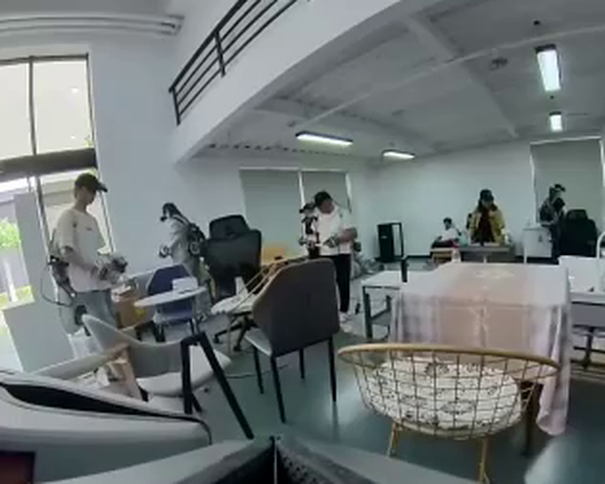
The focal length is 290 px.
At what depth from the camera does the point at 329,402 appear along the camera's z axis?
141.9cm

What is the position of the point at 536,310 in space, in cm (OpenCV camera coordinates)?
(74.8, 18.5, 77.9)

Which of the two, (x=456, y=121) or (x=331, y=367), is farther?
(x=456, y=121)

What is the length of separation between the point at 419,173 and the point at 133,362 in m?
6.506

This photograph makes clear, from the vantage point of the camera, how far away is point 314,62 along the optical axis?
2.323 m

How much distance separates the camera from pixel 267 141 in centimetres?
496.2

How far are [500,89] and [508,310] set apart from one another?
159.73 inches

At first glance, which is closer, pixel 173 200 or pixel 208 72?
pixel 208 72

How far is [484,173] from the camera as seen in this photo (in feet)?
17.837

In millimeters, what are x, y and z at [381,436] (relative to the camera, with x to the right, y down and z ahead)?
(371, 849, 1093)

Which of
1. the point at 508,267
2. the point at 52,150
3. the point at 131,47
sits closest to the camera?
the point at 508,267

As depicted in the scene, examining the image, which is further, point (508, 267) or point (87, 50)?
point (87, 50)

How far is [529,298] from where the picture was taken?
83.8 centimetres

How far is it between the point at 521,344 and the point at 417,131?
517.7 centimetres

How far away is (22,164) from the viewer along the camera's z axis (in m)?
3.007

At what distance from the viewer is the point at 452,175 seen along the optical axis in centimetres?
584.4

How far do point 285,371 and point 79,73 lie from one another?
518.6 cm

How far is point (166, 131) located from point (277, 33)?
2.677 metres

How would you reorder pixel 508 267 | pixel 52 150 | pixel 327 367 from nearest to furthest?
pixel 508 267, pixel 327 367, pixel 52 150

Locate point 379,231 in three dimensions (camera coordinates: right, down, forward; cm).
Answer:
(175.1, -26.1, 662.7)

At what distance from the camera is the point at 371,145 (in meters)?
5.597

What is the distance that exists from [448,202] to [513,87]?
2.868 m

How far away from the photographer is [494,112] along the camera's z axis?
4.159 meters
